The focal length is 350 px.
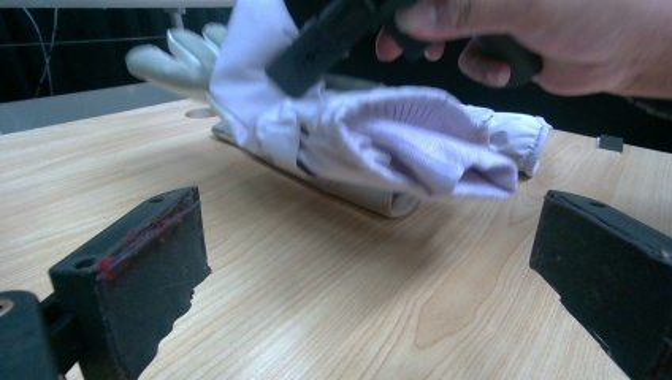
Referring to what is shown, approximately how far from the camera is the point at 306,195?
0.875ft

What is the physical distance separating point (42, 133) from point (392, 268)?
0.42 metres

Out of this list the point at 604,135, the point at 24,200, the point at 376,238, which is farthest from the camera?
the point at 604,135

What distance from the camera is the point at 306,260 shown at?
20.1cm

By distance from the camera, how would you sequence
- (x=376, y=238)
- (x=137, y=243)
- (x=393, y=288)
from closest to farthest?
(x=137, y=243), (x=393, y=288), (x=376, y=238)

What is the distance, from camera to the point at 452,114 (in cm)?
17.2

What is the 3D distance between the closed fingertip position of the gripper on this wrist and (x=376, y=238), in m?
0.11

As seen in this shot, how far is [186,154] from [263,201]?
0.13 metres

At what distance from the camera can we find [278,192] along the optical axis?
0.27 metres

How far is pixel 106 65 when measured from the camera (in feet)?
4.42

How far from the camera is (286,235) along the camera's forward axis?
0.22 metres

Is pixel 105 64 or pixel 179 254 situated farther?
pixel 105 64

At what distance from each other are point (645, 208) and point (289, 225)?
265 mm

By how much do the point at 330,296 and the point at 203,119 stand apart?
0.34 meters

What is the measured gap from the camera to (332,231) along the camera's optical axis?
22.6 cm

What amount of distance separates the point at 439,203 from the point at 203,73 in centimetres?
19.1

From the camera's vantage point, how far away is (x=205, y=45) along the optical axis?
9.26 inches

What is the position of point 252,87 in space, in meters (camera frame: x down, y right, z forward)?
(-0.063, -0.051, 0.210)

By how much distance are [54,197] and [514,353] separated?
0.32m

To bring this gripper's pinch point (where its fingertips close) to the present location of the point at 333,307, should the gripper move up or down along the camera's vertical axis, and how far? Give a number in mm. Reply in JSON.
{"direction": "down", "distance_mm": 51}

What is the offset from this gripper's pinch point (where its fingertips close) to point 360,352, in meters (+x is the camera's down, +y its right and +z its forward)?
(0.063, 0.001, 0.036)

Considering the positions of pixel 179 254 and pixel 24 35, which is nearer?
pixel 179 254

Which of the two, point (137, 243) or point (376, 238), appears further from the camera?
point (376, 238)

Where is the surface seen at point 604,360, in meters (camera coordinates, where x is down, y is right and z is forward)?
(0.073, 0.115, 0.147)

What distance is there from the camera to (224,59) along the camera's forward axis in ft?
0.69

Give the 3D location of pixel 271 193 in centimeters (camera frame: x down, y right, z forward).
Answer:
(0.3, -5.0, 26.9)

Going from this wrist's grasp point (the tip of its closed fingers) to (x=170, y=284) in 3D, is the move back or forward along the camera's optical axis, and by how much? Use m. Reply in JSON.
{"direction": "back", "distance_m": 0.039}
